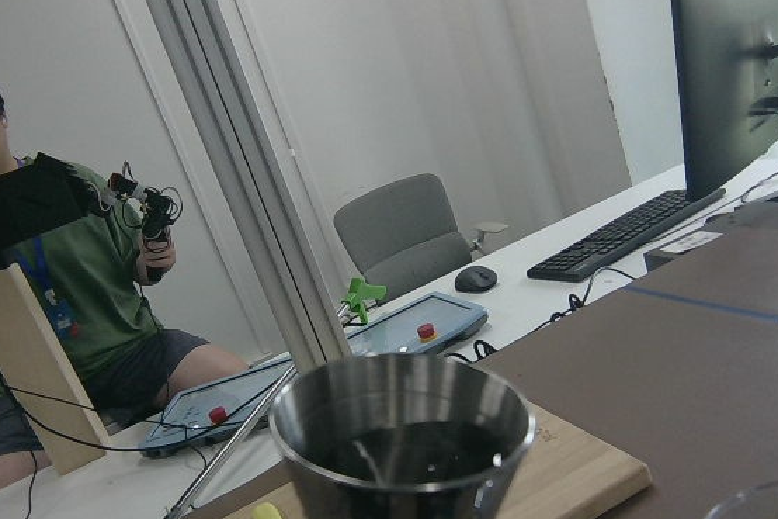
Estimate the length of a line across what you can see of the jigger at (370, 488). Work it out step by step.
True size ≈ 4.6 cm
Edges: (295, 488), (507, 488)
Size in the image = 507 - 295 = 212 px
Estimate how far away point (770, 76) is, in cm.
104.8
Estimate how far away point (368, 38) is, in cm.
269.9
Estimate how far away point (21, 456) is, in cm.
138.8
